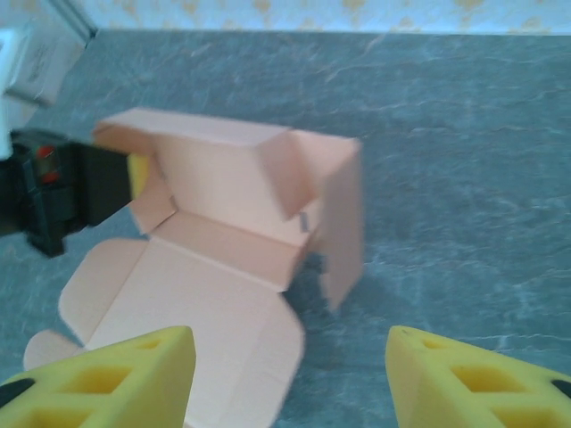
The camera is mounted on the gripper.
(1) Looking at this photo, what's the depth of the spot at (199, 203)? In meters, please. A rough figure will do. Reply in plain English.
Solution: Approximately 0.29 meters.
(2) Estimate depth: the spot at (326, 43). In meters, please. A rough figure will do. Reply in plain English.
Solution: That's 0.48 meters.
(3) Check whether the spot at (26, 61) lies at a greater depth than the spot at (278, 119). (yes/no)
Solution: No
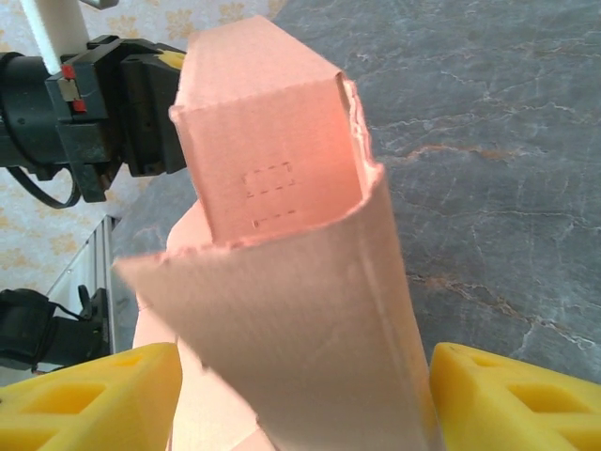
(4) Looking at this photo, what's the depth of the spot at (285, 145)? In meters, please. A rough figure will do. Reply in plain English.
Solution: Approximately 0.08 meters.
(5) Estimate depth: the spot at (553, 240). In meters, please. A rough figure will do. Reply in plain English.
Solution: That's 0.21 meters.
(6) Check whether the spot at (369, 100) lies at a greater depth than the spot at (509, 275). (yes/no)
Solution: Yes
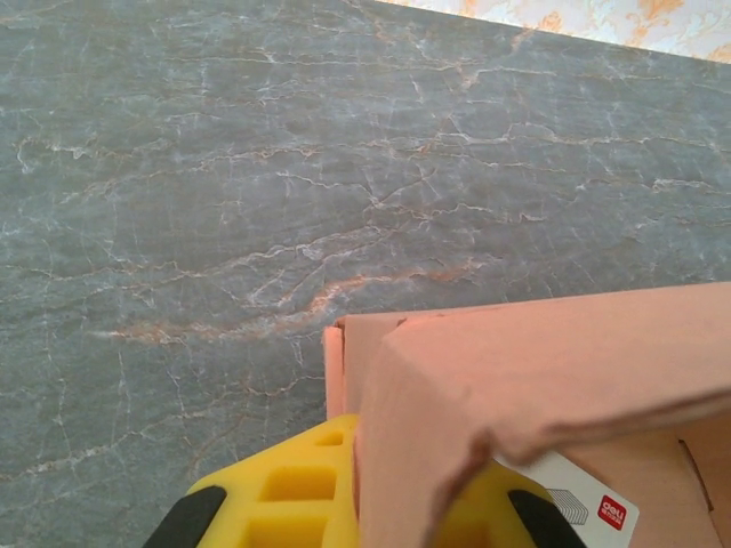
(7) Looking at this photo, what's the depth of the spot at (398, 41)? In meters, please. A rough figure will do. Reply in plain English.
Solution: Approximately 0.33 meters.
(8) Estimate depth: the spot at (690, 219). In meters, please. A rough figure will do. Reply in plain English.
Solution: That's 0.26 meters.
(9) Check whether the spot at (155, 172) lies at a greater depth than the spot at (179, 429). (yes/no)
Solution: Yes
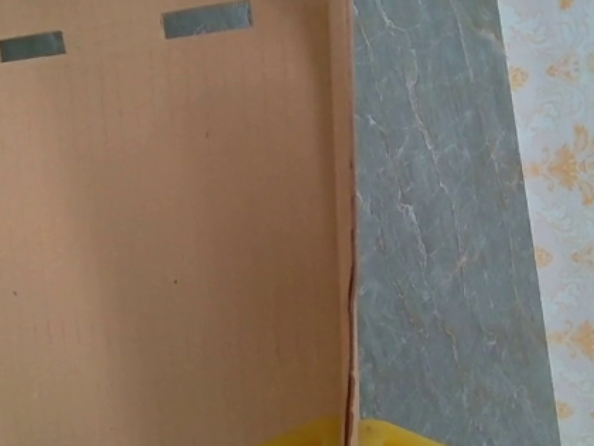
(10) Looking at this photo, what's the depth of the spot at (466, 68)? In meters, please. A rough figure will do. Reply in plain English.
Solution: Approximately 0.34 meters.
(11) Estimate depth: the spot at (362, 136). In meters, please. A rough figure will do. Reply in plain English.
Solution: That's 0.26 meters.
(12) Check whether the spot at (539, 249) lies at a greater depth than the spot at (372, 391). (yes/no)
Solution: Yes
